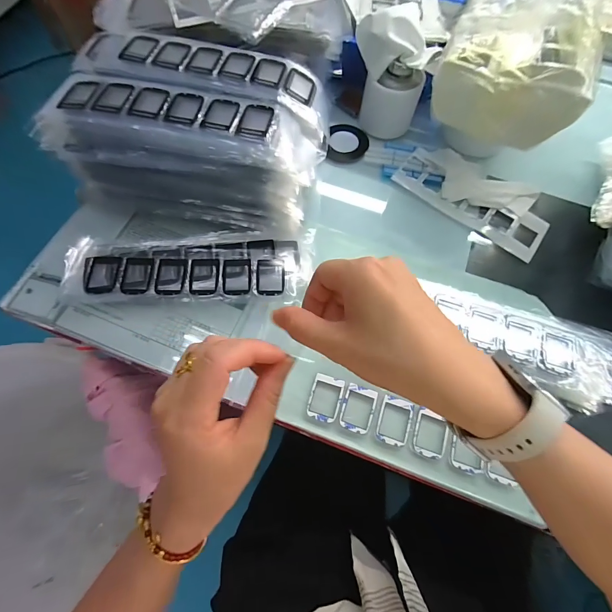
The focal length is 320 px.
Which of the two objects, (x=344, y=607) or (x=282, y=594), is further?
(x=282, y=594)

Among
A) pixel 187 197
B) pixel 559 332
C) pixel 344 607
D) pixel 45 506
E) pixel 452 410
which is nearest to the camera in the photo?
pixel 452 410

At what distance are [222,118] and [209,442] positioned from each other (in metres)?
0.35

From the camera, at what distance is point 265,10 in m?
0.45

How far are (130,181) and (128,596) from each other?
0.45 meters

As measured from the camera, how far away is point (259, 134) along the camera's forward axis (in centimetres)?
36.3

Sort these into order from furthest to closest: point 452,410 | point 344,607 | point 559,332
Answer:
point 559,332
point 344,607
point 452,410

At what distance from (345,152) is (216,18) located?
250 millimetres

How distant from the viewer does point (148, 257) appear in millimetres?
417

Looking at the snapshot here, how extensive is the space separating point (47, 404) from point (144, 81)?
80.6cm

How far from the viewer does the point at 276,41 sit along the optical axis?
1.530ft

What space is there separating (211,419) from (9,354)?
847 millimetres

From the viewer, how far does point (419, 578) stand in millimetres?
458

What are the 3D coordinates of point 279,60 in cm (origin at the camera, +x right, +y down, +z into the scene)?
(-3.5, -31.0, 41.1)

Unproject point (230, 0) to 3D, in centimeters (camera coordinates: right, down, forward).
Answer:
(-10.5, -42.5, 45.3)

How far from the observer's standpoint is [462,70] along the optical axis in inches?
14.88

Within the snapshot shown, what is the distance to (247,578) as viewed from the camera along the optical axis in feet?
1.52

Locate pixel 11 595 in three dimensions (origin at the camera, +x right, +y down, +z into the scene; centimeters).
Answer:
(-61.4, 60.3, 66.6)

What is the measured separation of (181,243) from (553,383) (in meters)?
0.47

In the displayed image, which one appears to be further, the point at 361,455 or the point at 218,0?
the point at 218,0

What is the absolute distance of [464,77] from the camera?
0.38 meters

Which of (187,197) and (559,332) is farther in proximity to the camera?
(187,197)

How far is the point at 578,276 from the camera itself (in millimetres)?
484
